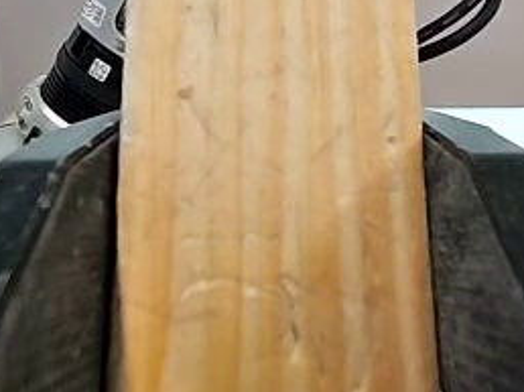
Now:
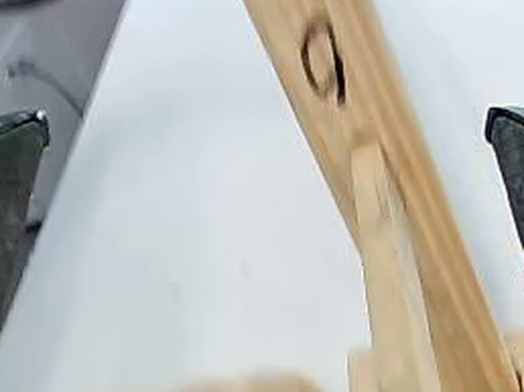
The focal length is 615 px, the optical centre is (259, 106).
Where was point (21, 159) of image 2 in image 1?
on the gripper
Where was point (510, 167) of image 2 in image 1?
on the gripper
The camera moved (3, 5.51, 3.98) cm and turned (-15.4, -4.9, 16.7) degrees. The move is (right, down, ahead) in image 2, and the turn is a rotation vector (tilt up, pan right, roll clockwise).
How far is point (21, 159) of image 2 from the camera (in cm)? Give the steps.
Match in image 1: it moves with the camera, so can't triangulate
Depth ≈ 9.5 cm
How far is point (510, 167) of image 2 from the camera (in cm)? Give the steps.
Match in image 1: it moves with the camera, so can't triangulate
Depth ≈ 10.0 cm
